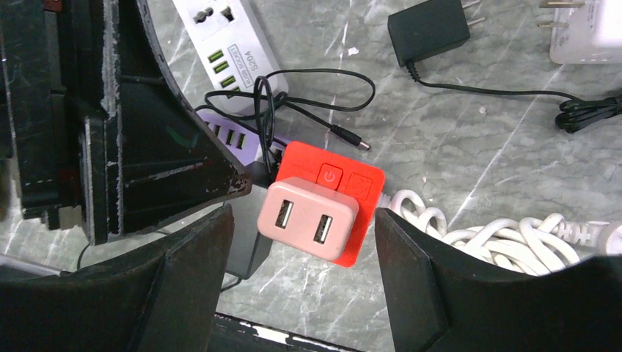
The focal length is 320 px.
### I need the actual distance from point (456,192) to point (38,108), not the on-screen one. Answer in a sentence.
Point (456,192) and point (38,108) are 255 mm apart.

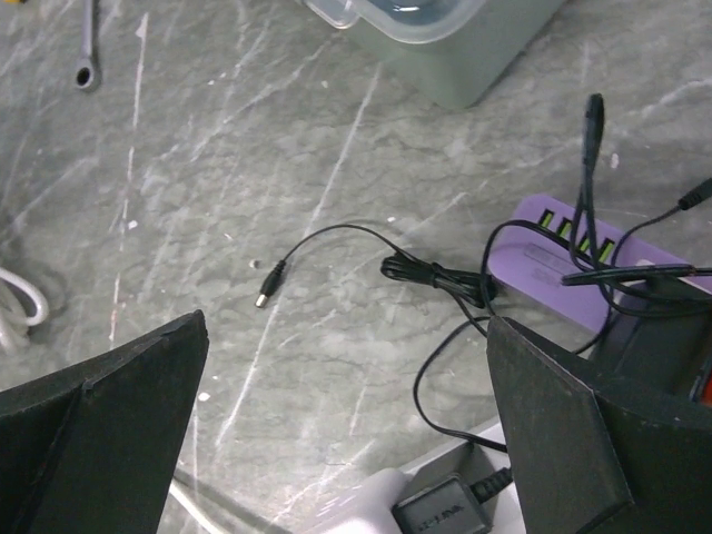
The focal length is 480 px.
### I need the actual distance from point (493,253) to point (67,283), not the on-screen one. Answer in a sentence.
Point (493,253) and point (67,283) are 326 mm apart.

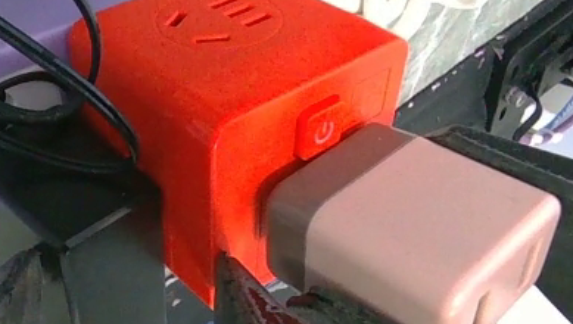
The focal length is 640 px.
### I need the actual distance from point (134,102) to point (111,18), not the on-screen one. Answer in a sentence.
Point (134,102) and point (111,18) are 29 mm apart.

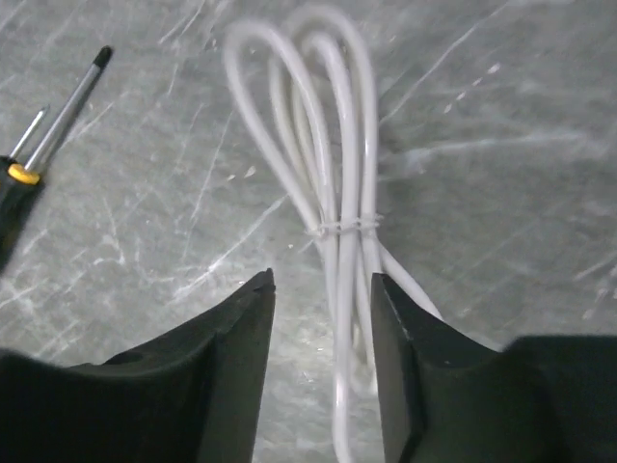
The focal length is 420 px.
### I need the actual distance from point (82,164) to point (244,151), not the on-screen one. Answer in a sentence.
Point (82,164) and point (244,151) are 119 mm apart.

